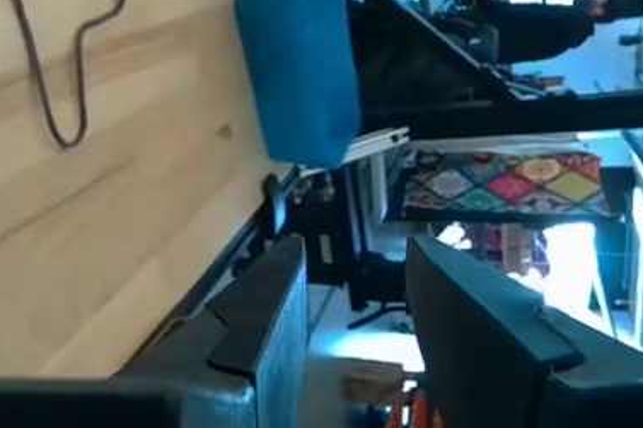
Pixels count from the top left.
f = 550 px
### Sideways move to line up with the blue basket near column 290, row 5, please. Answer in cm. A rough figure will do.
2 cm to the left

### Depth to the blue basket, please. Answer in cm. A rough figure will do.
approx. 47 cm

